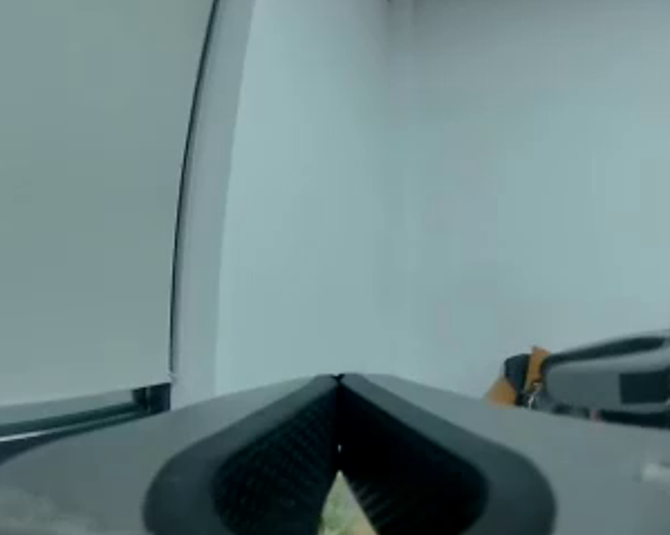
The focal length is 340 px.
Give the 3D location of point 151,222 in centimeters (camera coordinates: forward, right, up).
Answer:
(91.1, -53.9, 11.7)

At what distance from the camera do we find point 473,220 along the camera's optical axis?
60.24 inches

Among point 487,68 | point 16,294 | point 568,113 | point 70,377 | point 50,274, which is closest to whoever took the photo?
point 16,294

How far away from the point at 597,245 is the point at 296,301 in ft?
4.18

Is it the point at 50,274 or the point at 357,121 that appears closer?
the point at 50,274

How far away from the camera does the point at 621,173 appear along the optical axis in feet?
3.88

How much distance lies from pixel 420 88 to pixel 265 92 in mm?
1031

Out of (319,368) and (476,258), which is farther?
(476,258)

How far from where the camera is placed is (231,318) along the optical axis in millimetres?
957

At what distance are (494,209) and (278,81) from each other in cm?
110.6

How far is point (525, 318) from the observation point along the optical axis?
1440mm

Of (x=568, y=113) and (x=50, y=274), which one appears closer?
(x=50, y=274)

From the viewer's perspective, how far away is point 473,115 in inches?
58.30

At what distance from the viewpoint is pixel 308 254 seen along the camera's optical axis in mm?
1209

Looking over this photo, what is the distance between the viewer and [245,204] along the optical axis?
94.4 centimetres

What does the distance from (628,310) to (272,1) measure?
6.095 ft

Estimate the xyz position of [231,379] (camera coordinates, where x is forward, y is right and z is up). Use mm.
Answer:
(978, -298, -336)

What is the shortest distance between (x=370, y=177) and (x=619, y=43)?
1385mm

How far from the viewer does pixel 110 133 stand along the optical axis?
759 millimetres

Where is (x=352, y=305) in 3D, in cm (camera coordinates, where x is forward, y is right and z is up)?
(149.3, 7.8, -16.7)

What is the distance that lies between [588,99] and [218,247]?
165.8cm

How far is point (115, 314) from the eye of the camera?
85.7 cm

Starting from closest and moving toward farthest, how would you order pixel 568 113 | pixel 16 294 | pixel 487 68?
pixel 16 294, pixel 568 113, pixel 487 68
